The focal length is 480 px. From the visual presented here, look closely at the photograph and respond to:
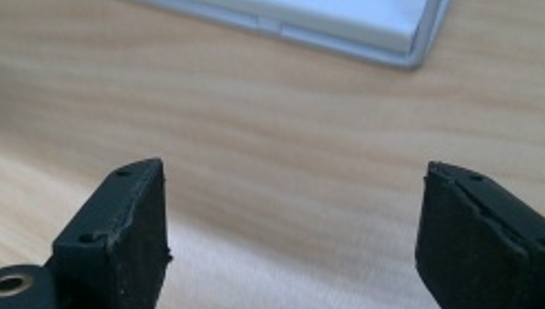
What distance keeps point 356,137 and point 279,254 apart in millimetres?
50

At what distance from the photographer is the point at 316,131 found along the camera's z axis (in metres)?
0.165

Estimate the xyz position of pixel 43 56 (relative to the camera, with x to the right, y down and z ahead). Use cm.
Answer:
(-9.4, -4.0, 19.5)

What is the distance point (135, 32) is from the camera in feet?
0.661

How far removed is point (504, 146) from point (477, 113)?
0.050ft

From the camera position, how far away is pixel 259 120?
169 mm

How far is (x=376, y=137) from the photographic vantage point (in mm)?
162

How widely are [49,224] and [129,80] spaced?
64 millimetres

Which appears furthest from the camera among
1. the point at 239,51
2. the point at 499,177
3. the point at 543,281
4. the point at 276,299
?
the point at 239,51

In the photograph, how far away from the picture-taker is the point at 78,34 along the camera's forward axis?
7.97 inches

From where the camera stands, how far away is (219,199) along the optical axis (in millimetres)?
149

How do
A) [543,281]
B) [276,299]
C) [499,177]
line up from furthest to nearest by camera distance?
1. [499,177]
2. [276,299]
3. [543,281]

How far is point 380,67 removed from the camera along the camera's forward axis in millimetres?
183

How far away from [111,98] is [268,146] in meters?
0.064

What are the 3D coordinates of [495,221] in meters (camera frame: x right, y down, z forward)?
(0.035, 0.011, 0.077)

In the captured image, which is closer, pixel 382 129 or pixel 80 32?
pixel 382 129

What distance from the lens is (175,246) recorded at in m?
0.140

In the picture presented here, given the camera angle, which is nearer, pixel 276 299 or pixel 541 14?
pixel 276 299

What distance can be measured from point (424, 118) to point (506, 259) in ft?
0.328

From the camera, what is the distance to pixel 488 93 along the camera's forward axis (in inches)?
6.79

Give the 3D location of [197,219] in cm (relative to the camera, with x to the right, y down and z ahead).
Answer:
(-2.3, 2.0, 14.5)

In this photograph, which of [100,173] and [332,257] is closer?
[332,257]

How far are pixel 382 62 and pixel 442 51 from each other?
0.99 inches
